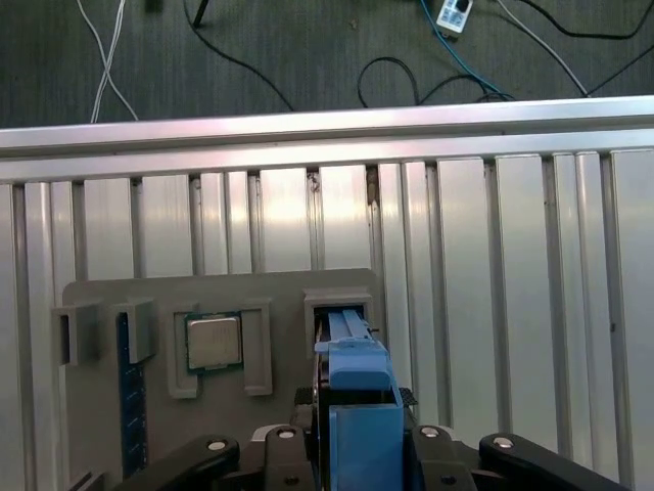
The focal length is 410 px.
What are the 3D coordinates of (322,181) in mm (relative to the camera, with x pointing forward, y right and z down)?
(274, -1, -46)

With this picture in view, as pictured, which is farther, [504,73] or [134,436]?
[504,73]

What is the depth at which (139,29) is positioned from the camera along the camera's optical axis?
112.7 centimetres

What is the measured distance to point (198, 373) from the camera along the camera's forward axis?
0.255 meters

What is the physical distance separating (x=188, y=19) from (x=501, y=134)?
1133mm

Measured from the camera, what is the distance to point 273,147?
10.84 inches

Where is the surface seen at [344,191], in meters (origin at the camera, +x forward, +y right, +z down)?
(0.274, 0.014, -0.039)

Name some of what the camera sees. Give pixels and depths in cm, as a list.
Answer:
- plate (204, 291): 26.3 cm
- memory stick (125, 400): 24.2 cm
- processor chip (215, 342): 25.3 cm

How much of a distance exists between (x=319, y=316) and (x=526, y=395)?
158 mm

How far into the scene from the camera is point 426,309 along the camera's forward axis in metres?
0.273

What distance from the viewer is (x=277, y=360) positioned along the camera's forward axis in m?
0.259

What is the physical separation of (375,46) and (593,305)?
1042 mm

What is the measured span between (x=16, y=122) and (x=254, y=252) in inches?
48.70

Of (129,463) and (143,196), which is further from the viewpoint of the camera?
(143,196)

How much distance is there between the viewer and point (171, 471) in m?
0.095

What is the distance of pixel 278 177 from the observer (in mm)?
274

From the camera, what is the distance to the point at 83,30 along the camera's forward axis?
113.0 cm

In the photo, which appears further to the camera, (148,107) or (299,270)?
(148,107)
